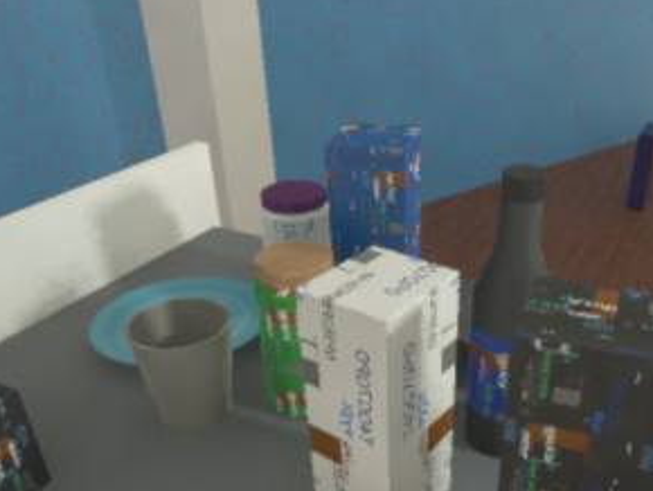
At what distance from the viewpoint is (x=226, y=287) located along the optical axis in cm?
82.3

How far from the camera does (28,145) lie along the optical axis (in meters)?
2.484

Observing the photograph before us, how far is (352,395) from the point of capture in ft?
1.399

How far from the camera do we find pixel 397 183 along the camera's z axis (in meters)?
0.609
